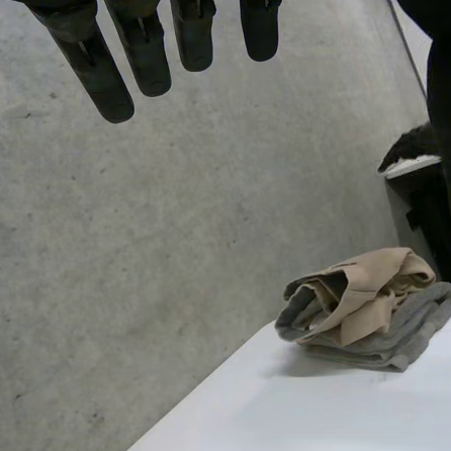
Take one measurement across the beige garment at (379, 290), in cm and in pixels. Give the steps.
Actual size ≈ 22.4 cm
Edge pixels: (297, 318), (433, 273)
Apparent size = √((433 − 297)² + (318 − 273)²) = 143 px
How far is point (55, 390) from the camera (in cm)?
58.0
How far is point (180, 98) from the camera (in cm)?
92.8
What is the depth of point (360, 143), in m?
1.617
